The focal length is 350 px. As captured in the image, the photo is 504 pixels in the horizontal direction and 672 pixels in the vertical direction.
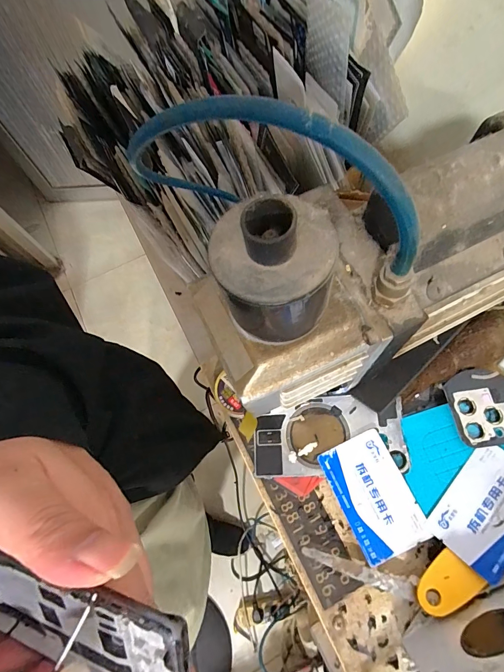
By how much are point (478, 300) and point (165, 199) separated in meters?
0.397

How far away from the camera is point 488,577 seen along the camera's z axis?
0.767ft

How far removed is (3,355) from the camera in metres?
0.185

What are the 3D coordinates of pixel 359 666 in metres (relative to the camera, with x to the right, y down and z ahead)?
(0.077, 0.232, 0.243)

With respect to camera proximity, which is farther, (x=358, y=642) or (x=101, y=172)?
(x=101, y=172)

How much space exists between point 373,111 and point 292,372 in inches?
16.91

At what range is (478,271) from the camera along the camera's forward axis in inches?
7.89

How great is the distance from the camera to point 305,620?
1.012 metres

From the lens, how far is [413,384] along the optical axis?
0.288 m

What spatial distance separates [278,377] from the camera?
0.627ft

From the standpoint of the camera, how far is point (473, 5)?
31.0 centimetres

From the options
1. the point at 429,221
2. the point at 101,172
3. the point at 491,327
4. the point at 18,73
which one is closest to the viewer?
the point at 429,221

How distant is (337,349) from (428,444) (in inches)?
5.96

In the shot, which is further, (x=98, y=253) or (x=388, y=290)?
(x=98, y=253)

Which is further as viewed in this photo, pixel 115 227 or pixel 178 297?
pixel 115 227

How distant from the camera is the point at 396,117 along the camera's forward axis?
0.419 metres

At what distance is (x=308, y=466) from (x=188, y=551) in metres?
0.193

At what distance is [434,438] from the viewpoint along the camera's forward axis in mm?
278

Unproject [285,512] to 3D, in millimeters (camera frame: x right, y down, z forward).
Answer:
(29, 144, 284)

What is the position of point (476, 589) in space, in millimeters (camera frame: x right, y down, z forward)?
(157, 176, 235)

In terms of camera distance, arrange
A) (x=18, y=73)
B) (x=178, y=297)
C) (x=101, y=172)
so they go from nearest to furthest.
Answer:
(x=101, y=172) < (x=178, y=297) < (x=18, y=73)

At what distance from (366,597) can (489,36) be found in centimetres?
49.0

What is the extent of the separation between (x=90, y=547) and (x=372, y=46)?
1.829 feet
